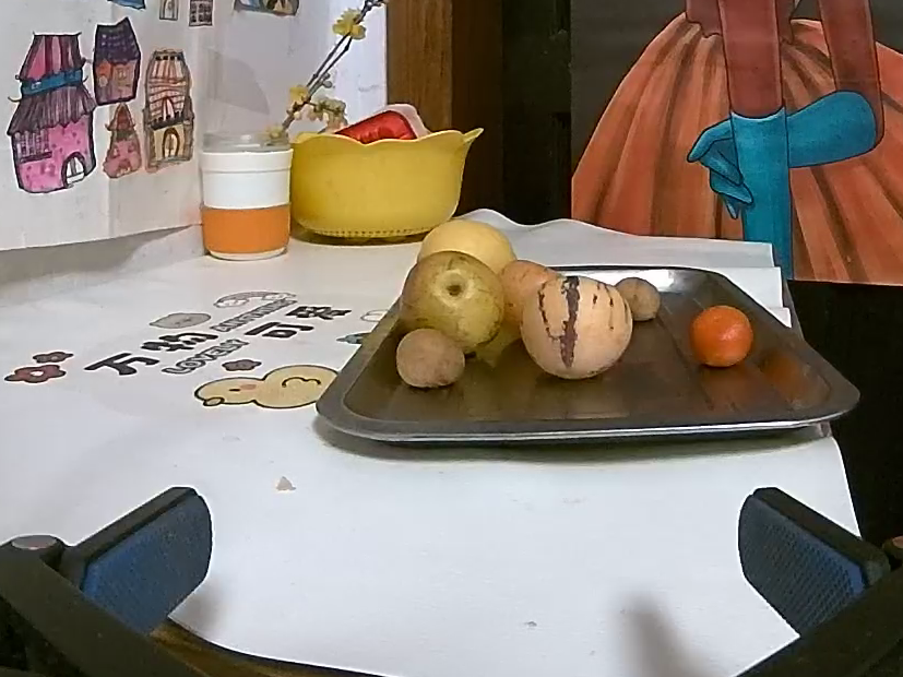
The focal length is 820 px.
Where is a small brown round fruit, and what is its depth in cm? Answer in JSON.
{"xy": [431, 361], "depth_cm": 36.0}
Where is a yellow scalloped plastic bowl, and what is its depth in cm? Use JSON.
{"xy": [389, 189], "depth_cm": 74.9}
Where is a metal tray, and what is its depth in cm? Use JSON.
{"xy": [656, 391], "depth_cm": 35.1}
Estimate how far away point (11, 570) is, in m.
0.076
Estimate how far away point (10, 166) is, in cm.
49.3
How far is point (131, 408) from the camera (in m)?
0.328
